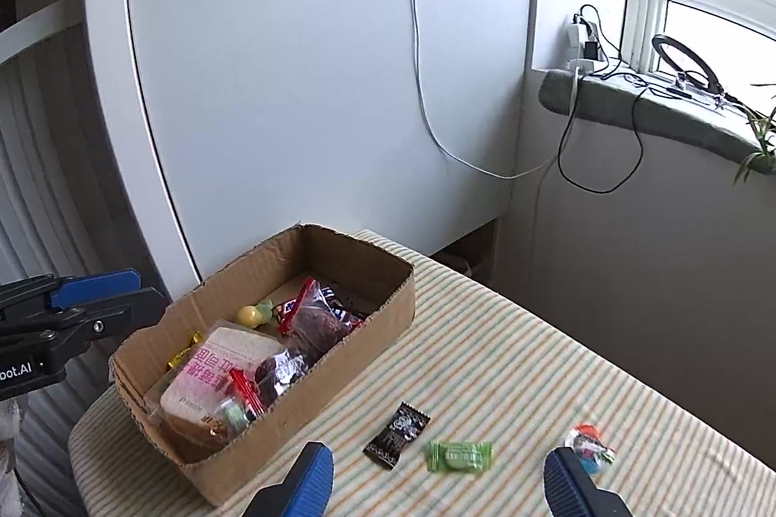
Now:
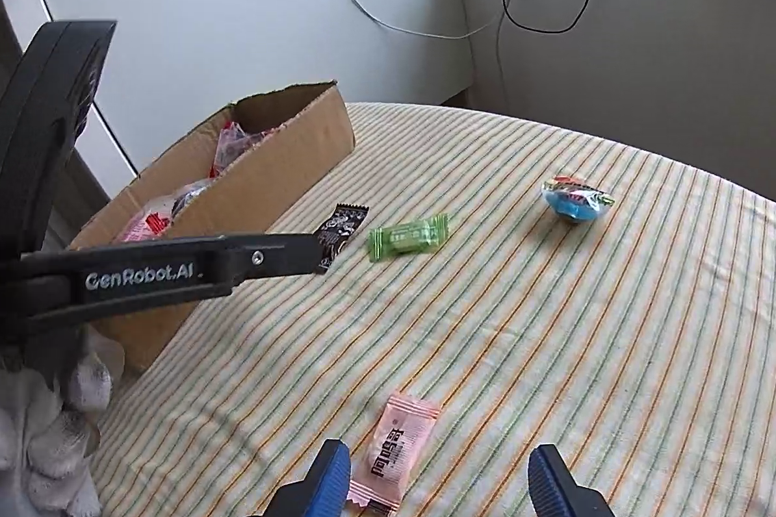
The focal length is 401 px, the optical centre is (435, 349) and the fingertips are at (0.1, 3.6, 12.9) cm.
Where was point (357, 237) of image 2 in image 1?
[417, 441]
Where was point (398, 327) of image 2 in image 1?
out of view
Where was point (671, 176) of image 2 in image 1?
[661, 420]
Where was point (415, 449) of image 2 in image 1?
out of view
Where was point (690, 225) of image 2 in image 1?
[661, 472]
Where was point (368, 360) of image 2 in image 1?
out of view
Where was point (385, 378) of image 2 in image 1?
out of view
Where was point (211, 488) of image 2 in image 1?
out of view
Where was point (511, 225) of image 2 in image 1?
[535, 461]
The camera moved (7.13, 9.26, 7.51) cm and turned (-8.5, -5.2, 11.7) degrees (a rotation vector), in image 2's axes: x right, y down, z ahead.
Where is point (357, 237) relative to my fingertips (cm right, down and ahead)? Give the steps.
Same point in image 1: (417, 441)
Lens distortion: small
Without the rotation = (417, 441) rotated by (8.5, 5.2, -11.7) degrees = (466, 379)
Disparity in y = 379 - 237 = 142 px
Pixels from centre = 379 - 349 = 30 px
Depth = (focal length * move down - pixels from centre * move ahead) / disparity = (401 * 9.26 - 30 * 7.51) / 142 = (3713.26 - 225.3) / 142 = 3487.96 / 142 = 24.6 cm
Right of the camera: about -5.0 cm
Down from the camera: about -7.1 cm
Offset = (right, down, depth) - fingertips = (-5.0, -7.1, 24.6) - (0.1, 3.6, 12.9) = (-5.1, -10.7, 11.7) cm
Between the fingers? no
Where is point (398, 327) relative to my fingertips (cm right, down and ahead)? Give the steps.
Same point in image 1: out of view, so can't triangulate
Depth: about 18.9 cm
Right of the camera = (x - centre x) * depth / focal length = (398 - 435) * 18.9 / 401 = -1.7 cm
Down from the camera = (y - centre y) * depth / focal length = (327 - 349) * 18.9 / 401 = -1.0 cm
Offset = (right, down, depth) - fingertips = (-1.7, -1.0, 18.9) - (0.1, 3.6, 12.9) = (-1.8, -4.6, 6.0) cm
Between the fingers? no
